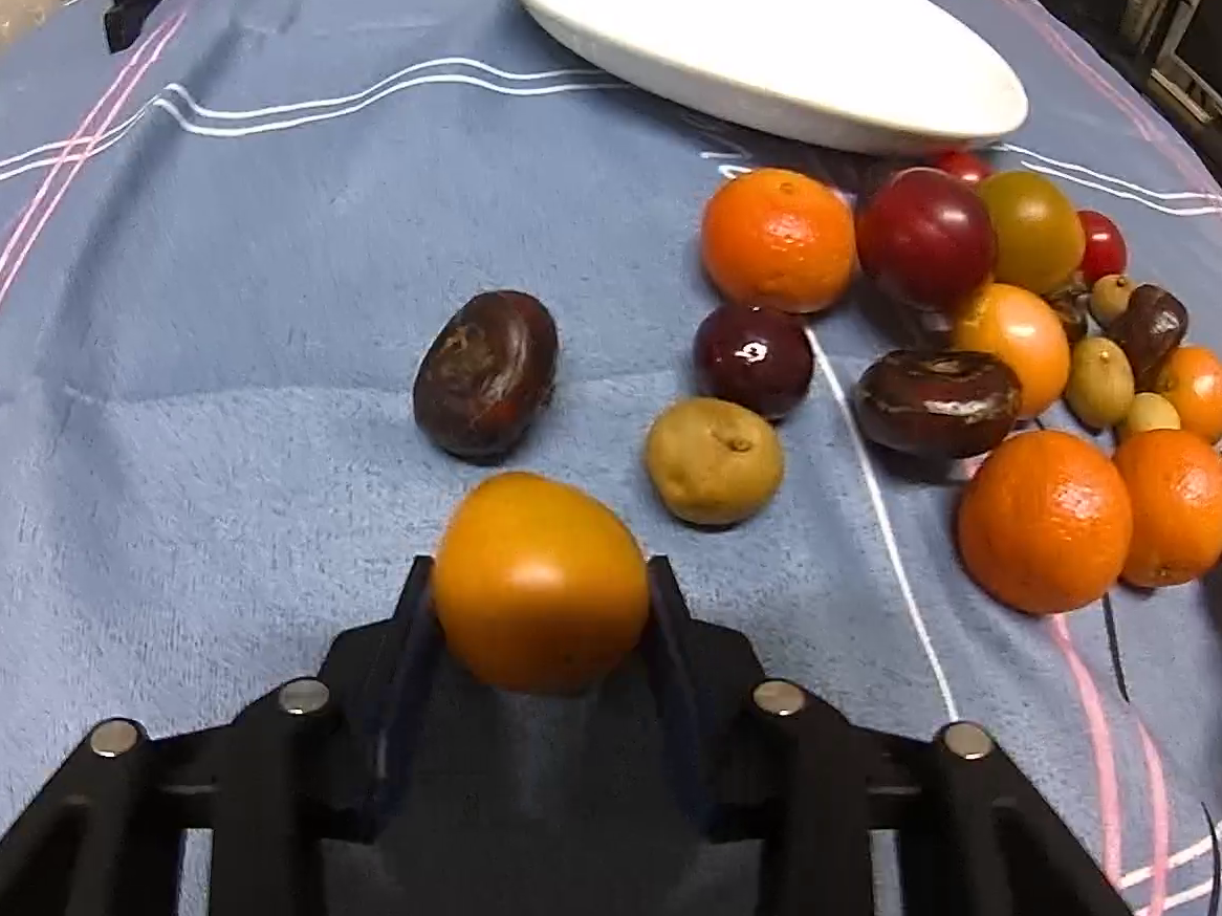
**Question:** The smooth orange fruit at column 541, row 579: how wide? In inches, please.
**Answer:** 1.4 inches

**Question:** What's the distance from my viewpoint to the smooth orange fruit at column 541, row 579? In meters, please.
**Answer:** 0.094 meters

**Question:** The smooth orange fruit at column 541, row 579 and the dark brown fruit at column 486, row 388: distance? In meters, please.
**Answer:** 0.047 meters

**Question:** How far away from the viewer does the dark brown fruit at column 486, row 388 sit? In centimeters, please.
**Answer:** 12.9 centimeters

